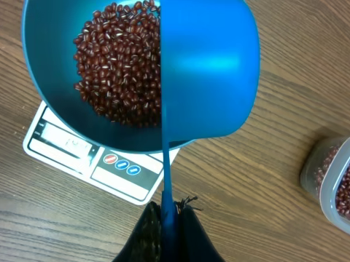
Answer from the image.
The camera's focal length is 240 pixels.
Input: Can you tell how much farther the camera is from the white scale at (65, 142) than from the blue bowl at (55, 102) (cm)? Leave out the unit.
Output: 7.8
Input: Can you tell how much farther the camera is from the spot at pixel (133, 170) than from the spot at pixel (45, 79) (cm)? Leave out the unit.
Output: 9.2
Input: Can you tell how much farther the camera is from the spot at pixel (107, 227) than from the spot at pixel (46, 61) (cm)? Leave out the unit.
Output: 10.8
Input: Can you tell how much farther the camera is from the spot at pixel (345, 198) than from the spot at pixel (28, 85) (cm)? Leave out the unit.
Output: 4.4
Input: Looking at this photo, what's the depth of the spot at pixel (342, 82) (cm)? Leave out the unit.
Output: 31.5
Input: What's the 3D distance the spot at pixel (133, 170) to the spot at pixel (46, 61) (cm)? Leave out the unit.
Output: 14.2
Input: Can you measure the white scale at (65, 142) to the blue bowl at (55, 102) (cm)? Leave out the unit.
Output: 9.0
